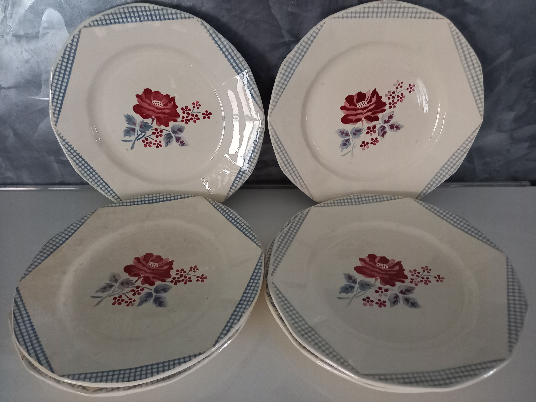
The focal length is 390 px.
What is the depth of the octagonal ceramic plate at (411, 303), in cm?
38.5
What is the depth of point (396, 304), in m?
0.372
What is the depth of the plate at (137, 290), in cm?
38.8
